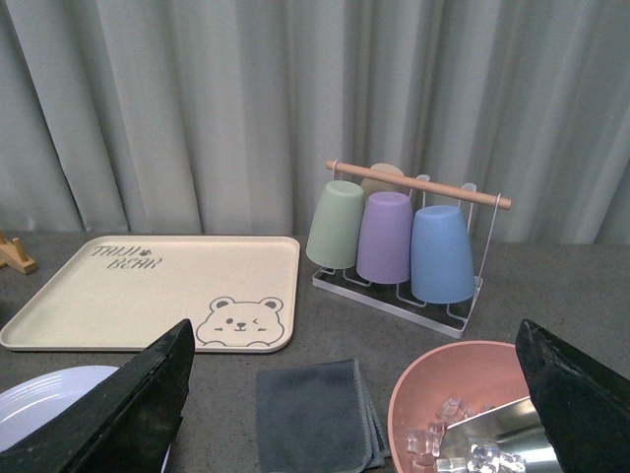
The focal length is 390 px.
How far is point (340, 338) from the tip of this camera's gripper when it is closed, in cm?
42.7

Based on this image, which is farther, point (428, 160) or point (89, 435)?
point (428, 160)

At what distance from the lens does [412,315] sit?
0.539 m

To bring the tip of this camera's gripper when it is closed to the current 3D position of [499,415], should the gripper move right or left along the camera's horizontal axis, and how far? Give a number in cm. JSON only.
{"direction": "right", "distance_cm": 14.9}

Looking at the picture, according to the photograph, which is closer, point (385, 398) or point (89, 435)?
point (89, 435)

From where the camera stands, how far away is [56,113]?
62.0 centimetres

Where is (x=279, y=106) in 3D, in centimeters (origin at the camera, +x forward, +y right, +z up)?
(63.9, -6.0, 21.9)

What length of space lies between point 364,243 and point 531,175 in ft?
1.184

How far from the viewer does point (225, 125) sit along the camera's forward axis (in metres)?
0.639

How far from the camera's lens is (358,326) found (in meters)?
0.532

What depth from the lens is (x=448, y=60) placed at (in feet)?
2.047

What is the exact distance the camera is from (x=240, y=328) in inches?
20.72

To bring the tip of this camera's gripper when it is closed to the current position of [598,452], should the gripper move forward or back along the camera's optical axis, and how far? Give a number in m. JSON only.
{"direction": "back", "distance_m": 0.025}

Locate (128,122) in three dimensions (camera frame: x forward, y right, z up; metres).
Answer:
(0.624, -0.300, 0.190)

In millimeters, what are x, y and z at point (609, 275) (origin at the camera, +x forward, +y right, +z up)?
(635, 481, -56)

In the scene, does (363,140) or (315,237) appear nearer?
(315,237)

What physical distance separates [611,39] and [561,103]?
106mm

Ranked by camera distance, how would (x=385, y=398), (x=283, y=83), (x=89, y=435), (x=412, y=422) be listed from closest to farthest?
1. (x=89, y=435)
2. (x=412, y=422)
3. (x=385, y=398)
4. (x=283, y=83)

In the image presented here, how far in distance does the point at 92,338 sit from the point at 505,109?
72.2 centimetres

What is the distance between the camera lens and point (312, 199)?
2.392 feet

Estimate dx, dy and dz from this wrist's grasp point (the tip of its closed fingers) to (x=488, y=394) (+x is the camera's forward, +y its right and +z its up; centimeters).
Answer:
(28.4, 16.3, -12.9)

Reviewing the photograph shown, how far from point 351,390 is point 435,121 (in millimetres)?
479

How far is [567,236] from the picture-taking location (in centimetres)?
73.7

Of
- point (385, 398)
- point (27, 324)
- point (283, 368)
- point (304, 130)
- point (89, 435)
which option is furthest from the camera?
point (304, 130)

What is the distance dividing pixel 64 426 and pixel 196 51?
63.2 centimetres

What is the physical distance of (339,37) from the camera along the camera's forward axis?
1.895 feet

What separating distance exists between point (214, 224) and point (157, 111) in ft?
0.733
